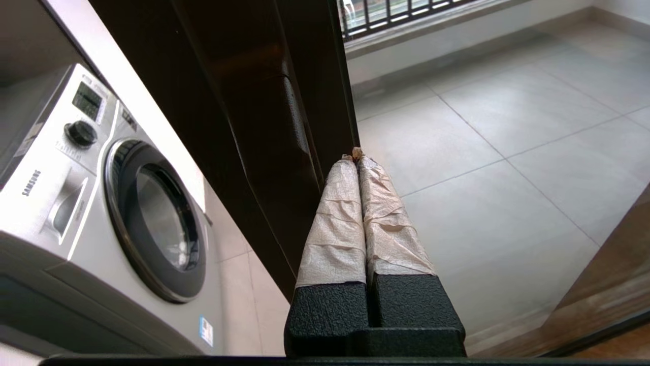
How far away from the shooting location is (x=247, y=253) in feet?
4.417

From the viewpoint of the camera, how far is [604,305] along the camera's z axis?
91.2cm

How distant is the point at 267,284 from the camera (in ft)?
4.113

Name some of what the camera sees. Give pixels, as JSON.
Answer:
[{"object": "dark bar handle", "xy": [284, 132]}]

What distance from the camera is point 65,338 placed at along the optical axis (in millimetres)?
687

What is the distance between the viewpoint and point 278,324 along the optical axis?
1167 millimetres
